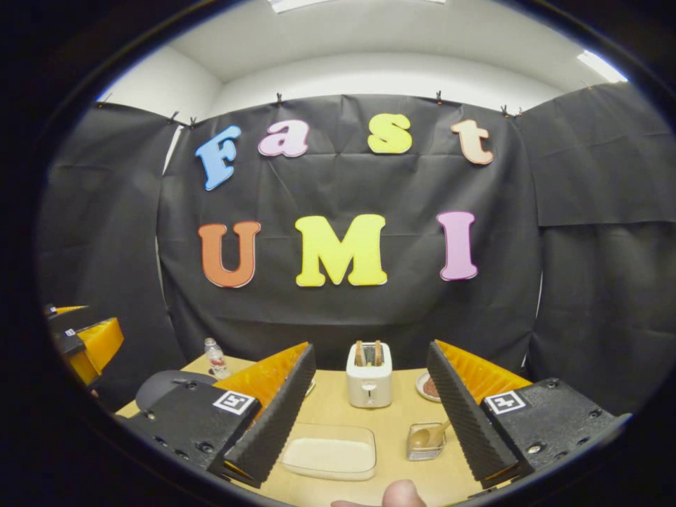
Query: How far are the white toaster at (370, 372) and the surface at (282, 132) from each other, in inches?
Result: 46.0 in
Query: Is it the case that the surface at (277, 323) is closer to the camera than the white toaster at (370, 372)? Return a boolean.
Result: False
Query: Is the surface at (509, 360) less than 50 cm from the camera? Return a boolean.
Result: False
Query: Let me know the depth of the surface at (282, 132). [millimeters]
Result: 945 mm
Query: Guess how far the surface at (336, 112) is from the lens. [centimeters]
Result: 92.8 cm
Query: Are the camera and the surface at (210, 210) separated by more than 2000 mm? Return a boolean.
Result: False
